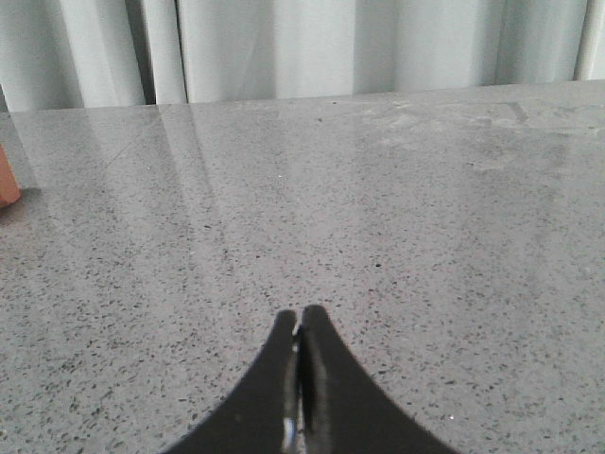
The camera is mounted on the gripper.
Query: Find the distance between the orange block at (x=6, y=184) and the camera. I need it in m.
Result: The camera is 0.388 m from the orange block at (x=6, y=184).
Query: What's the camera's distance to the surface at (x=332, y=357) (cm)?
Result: That's 8.8 cm.
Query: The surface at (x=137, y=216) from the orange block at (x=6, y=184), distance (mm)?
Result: They're about 120 mm apart.
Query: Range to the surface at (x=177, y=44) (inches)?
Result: 25.1 in.
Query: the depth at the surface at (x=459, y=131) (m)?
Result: Looks like 0.492 m.
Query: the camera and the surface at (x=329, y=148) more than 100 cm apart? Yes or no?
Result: no
